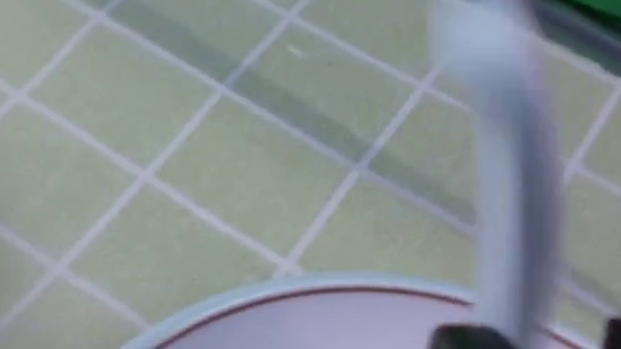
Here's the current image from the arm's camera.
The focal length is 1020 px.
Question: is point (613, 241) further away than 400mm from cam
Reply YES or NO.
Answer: NO

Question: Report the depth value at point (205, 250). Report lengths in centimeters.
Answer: around 27.6cm

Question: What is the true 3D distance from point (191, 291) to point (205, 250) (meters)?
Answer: around 0.013m

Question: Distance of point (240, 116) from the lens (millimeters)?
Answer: around 303mm

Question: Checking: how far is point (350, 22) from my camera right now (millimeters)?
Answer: around 331mm

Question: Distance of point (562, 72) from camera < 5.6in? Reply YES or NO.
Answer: NO

